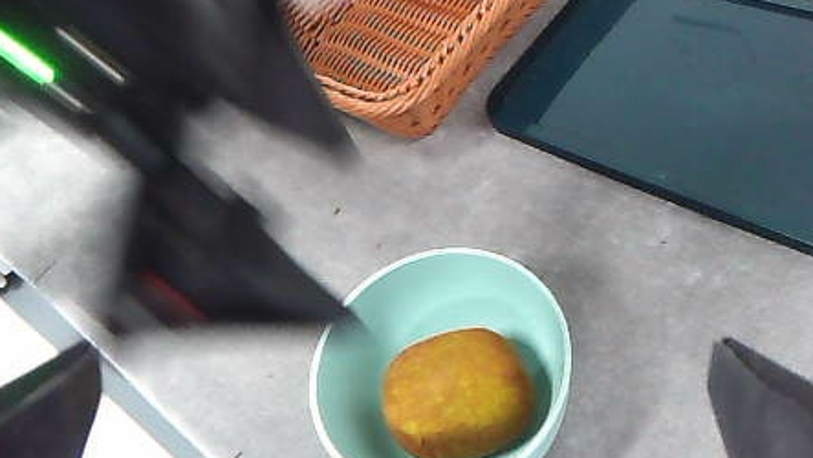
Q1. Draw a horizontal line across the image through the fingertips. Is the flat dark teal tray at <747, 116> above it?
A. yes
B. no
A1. A

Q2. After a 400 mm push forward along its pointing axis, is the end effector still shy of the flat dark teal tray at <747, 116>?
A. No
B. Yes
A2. A

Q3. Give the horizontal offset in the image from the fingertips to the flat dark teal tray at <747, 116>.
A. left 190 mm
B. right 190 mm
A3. B

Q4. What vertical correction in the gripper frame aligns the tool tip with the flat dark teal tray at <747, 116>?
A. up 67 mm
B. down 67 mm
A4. B

